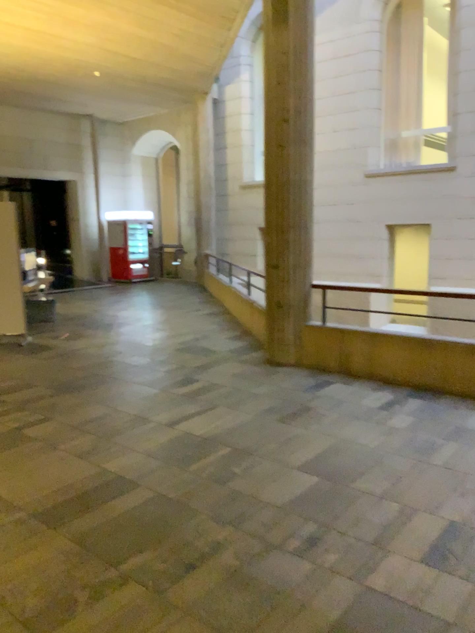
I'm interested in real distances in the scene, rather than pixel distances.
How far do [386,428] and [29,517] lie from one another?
2.55 meters

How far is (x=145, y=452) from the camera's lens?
12.1 feet

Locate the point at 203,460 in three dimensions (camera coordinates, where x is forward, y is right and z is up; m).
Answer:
(3.56, -0.23, -1.01)

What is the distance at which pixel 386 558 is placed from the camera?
8.08 feet

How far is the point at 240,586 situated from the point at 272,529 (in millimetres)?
460

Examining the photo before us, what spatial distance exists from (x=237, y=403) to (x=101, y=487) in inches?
67.0

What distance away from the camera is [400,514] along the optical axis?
112 inches

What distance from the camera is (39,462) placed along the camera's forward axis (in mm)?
3541

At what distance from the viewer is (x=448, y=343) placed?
4875mm

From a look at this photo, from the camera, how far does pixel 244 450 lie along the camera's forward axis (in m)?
3.70

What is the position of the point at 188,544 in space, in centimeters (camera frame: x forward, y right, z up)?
(261, -24, -116)

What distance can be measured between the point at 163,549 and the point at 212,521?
33 centimetres

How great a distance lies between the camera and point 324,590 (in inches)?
88.7

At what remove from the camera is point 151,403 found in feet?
15.3

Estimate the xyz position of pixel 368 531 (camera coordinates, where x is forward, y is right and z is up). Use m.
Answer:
(2.69, 0.67, -1.13)

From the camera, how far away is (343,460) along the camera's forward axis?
3512mm
